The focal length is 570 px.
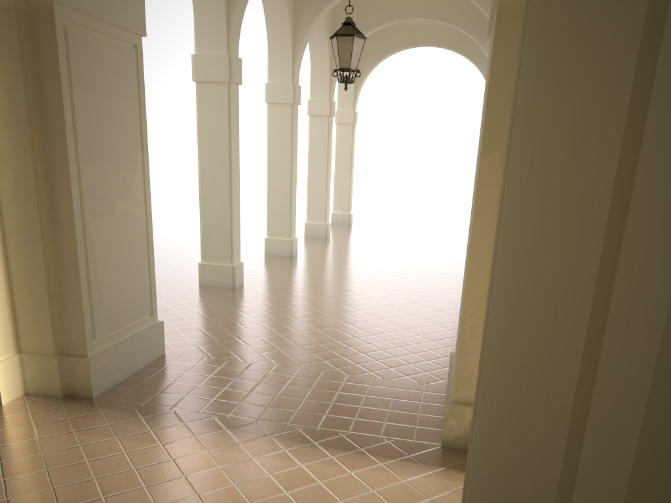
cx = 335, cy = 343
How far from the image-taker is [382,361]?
7257mm

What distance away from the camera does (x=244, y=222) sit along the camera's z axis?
2103 centimetres

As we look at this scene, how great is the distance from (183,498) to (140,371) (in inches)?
109

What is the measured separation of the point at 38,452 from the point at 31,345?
1.43 metres

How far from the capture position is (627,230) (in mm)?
355

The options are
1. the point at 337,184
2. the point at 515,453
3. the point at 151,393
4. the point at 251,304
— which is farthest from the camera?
the point at 337,184

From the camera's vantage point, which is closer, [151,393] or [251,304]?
[151,393]

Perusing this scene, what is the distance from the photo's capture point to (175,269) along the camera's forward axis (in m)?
12.3

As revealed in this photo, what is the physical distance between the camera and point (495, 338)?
48.6 inches

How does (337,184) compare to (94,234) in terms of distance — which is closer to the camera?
(94,234)

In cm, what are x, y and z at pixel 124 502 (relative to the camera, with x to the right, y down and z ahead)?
(-153, 115, 416)

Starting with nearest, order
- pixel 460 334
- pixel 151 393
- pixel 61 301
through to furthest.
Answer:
pixel 460 334 → pixel 61 301 → pixel 151 393

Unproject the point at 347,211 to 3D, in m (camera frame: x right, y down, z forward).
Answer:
(0.45, -4.90, 21.41)

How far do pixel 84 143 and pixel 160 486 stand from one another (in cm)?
328

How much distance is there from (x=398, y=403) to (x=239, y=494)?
227cm

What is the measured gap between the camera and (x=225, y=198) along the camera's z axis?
10.4 m

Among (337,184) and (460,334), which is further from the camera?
(337,184)

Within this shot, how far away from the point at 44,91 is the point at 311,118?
12.9 meters

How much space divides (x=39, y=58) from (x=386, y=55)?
1696cm

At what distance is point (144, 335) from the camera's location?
21.9ft

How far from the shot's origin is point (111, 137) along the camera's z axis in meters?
5.75

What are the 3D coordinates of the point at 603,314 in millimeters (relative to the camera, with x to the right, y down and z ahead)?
(198, -21, 424)

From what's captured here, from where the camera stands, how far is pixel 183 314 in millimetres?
8975
